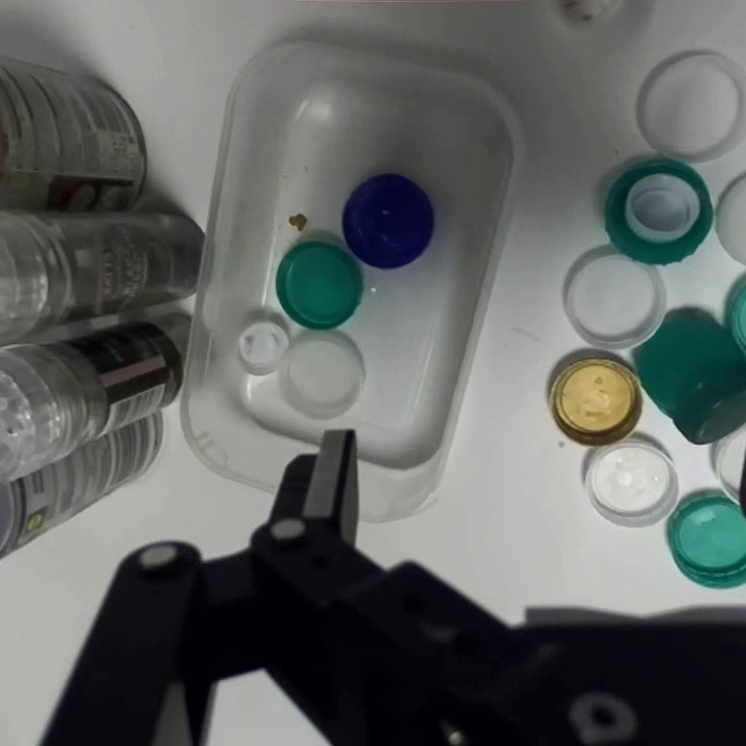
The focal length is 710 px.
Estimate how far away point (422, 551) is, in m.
0.35
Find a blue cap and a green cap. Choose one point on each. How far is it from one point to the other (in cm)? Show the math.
Blue cap: pixel (389, 208), depth ~ 31.0 cm
Green cap: pixel (320, 278), depth ~ 32.2 cm
Gap in the image plane ~ 4.3 cm
Depth gap = 32.2 - 31.0 = 1.2 cm
Total distance = sqrt(gap in the image plane**2 + depth gap**2) = sqrt(4.3**2 + 1.2**2) = 4.5 cm
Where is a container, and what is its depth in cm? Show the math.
Location: (343, 115)
Opposite edges: (213, 247), (484, 308)
Size in pixels = sqrt((484 - 213)**2 + (308 - 247)**2) = 278 px
True size ~ 13.3 cm
Depth = focal length * true size / size in pixels = 710 * 13.3 / 278 = 34.0 cm
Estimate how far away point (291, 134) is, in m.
0.32
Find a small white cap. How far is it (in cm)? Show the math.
Location: (633, 488)
Opposite edges: (591, 497), (675, 471)
Size in pixels = sqrt((675 - 591)**2 + (497 - 471)**2) = 88 px
True size ~ 3.9 cm
Depth = focal length * true size / size in pixels = 710 * 3.9 / 88 = 31.5 cm
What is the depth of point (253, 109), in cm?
32.2
